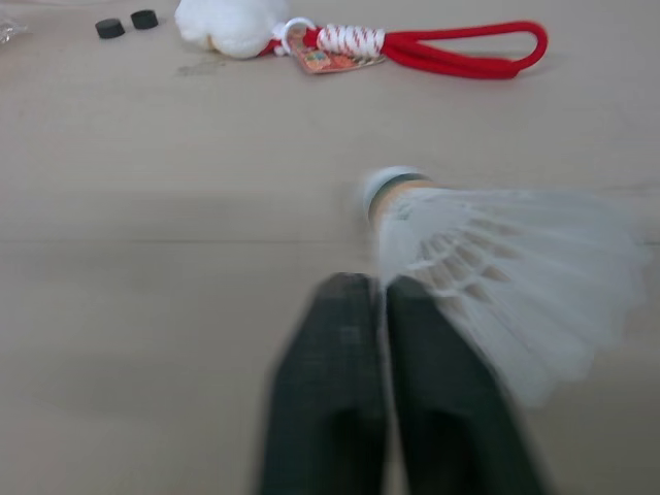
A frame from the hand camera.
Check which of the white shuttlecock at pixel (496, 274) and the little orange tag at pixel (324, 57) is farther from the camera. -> the little orange tag
